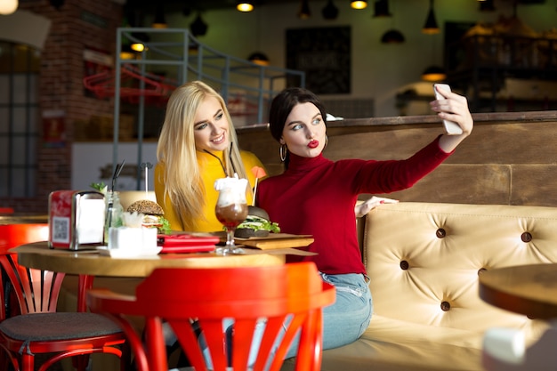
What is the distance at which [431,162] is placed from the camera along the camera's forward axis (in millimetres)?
1932

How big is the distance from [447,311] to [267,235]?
76 cm

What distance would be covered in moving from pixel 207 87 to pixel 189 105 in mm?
154

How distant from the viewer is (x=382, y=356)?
187cm

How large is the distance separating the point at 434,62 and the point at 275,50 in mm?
2672

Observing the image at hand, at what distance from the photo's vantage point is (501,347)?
2.97 ft

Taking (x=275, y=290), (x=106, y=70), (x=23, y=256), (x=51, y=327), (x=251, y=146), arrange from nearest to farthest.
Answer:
(x=275, y=290) < (x=23, y=256) < (x=51, y=327) < (x=251, y=146) < (x=106, y=70)

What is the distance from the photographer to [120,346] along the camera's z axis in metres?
2.04

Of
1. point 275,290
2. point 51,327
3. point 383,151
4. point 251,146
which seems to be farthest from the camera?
point 251,146

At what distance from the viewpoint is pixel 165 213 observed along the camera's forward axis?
8.09ft

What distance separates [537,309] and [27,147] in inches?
365

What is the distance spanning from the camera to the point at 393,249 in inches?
94.7

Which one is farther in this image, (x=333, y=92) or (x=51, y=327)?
(x=333, y=92)

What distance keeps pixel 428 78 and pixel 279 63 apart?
2.57 meters

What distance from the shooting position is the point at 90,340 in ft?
6.06

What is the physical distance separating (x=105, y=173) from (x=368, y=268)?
6.44 m

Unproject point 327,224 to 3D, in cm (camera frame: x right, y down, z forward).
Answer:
(15, 12, 210)

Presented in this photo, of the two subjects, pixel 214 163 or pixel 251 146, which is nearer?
pixel 214 163

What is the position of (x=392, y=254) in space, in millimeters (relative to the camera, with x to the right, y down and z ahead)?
(410, 246, 2410)

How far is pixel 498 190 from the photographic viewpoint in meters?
2.43

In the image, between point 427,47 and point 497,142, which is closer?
point 497,142

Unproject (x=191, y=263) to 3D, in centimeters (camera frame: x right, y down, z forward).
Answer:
(-19, 17, 148)

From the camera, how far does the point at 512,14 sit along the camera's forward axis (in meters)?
10.7
